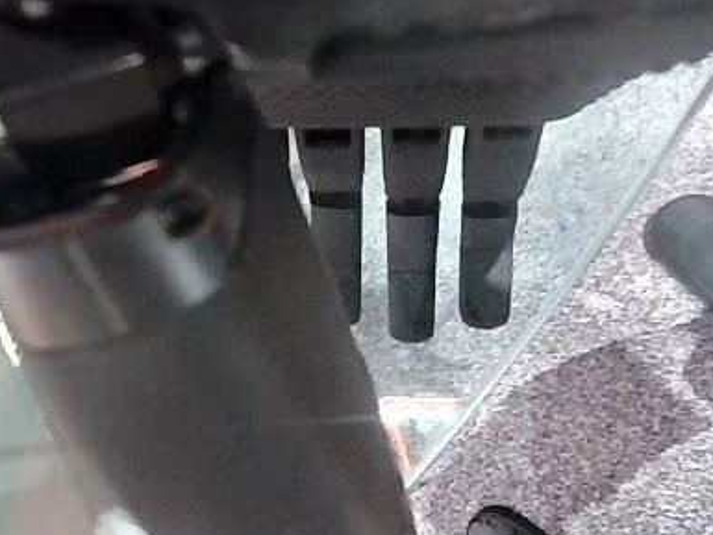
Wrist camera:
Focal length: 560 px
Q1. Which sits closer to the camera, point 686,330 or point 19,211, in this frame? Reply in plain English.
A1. Closer: point 19,211

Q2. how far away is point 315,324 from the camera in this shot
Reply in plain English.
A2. 0.079m.

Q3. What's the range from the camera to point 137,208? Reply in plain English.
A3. About 0.058m.

